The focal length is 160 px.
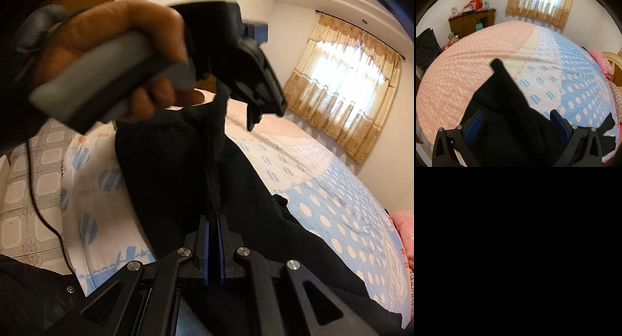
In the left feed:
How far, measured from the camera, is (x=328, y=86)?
153.1cm

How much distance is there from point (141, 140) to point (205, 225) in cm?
13.7

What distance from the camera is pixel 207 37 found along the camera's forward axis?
82 millimetres

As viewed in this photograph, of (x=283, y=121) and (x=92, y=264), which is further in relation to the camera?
(x=283, y=121)

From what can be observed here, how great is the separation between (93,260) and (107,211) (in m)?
0.046

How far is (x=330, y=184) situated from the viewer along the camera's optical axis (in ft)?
1.328

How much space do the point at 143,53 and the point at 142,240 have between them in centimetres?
12.9

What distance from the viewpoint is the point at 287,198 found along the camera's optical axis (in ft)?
0.795

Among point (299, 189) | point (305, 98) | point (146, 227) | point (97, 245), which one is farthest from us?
point (305, 98)

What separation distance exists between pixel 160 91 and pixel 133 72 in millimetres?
24

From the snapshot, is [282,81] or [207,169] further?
[282,81]

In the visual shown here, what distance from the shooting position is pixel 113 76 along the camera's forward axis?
0.065 meters

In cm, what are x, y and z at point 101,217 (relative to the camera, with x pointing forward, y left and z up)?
(10.9, 8.8, -4.0)

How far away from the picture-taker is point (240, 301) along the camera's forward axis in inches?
3.26

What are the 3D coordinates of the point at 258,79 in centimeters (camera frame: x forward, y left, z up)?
(11.4, -4.2, 7.4)

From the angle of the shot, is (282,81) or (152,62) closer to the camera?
(152,62)

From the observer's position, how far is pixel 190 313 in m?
0.079

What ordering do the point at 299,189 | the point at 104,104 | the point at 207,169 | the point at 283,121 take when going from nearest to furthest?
the point at 104,104 < the point at 207,169 < the point at 299,189 < the point at 283,121

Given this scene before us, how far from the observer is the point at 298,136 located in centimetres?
81.8

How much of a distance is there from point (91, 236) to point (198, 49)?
0.524 ft

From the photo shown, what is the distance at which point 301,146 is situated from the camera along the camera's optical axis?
61.4 cm

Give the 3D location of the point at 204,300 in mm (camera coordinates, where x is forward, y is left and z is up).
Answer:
(82, 2, -88)

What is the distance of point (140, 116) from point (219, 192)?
9.4 centimetres
